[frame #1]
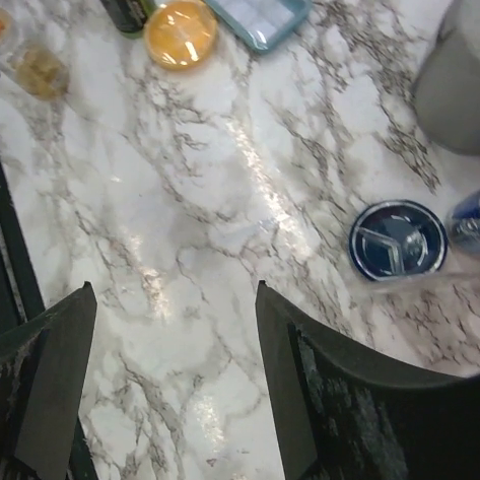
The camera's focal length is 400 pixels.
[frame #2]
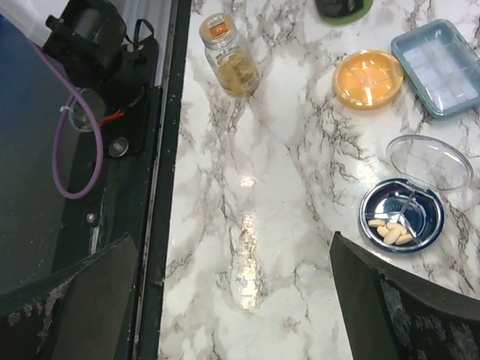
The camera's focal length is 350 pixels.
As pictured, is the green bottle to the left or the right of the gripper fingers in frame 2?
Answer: right
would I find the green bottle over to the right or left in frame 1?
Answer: left
